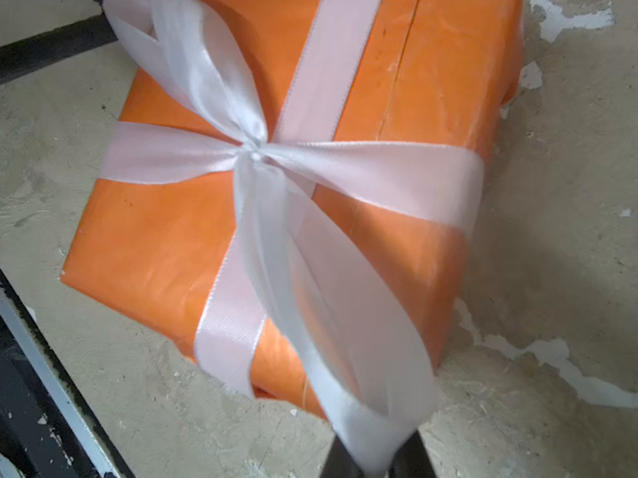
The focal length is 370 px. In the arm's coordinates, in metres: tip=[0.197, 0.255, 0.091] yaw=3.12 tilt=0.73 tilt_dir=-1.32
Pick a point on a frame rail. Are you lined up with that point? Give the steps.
Frame rail: at (16, 342)
Where the gripper would land if it went straight down: (415, 372)
Gap right in the image: about -0.248 m
Gap up in the image: about 0.004 m
Image right, in the arm's axes = (cos(yaw), sin(yaw)) = (cos(3.12), sin(3.12)) = (-1.000, 0.022)
Image up, in the arm's axes = (-sin(yaw), cos(yaw)) = (-0.022, -1.000)
Move = gap right * image right + gap up * image up = -0.248 * (-1.000, 0.022) + 0.004 * (-0.022, -1.000) = (0.248, -0.009) m
Target = tip + move = (0.197, 0.255) + (0.248, -0.009) = (0.445, 0.246) m
Length of the move = sqrt(0.248^2 + (-0.009)^2) = 0.248 m
Lined up (within 0.02 m)? 0.248 >= 0.02, so no
